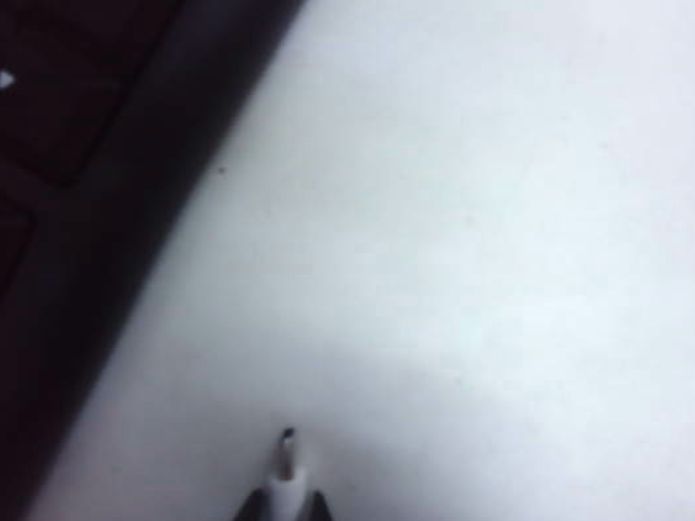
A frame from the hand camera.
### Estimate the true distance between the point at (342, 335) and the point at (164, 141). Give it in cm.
4.3 cm

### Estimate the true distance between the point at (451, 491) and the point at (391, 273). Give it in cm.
3.8 cm

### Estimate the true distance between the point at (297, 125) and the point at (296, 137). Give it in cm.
0.2 cm

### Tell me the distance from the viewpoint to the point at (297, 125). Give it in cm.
10.3 cm

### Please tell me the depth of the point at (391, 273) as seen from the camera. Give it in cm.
10.1 cm

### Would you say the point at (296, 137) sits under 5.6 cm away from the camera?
No

